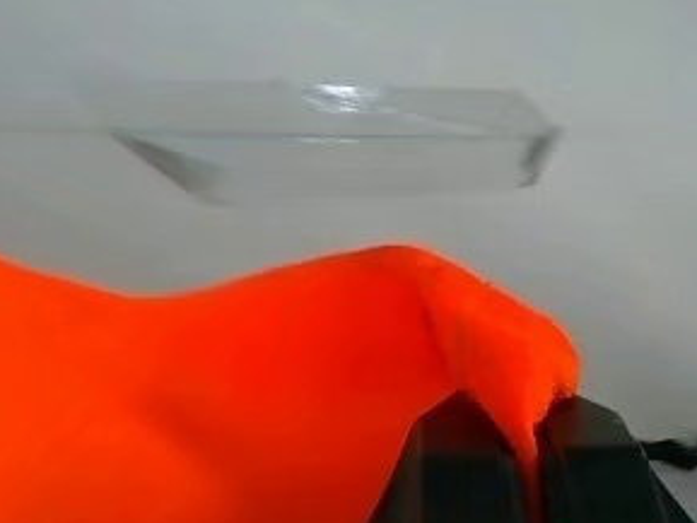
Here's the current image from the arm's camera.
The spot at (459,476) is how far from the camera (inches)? 2.8
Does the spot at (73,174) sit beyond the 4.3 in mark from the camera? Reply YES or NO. YES
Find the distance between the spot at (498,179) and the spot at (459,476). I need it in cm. 23.8
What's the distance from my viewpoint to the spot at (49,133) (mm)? 235
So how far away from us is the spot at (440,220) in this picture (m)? 0.271
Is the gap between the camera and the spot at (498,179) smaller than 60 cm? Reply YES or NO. YES
